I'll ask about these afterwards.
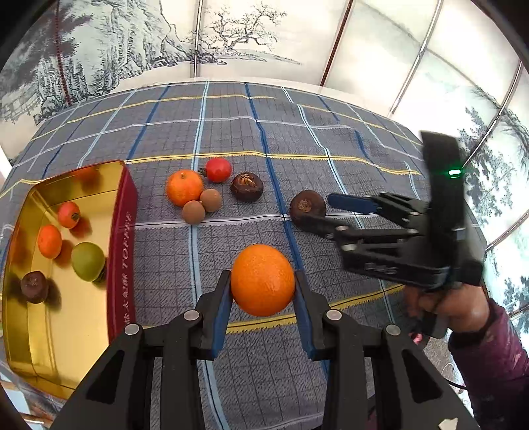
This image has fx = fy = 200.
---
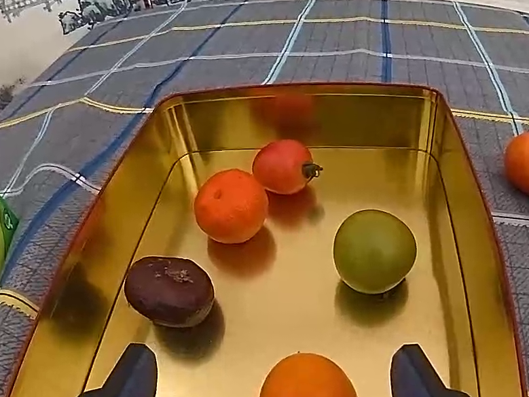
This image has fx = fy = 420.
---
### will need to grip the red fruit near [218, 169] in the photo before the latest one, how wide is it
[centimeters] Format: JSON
{"answer_cm": 3}

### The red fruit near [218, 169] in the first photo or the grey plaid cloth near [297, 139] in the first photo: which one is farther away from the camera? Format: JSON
{"answer": "grey plaid cloth"}

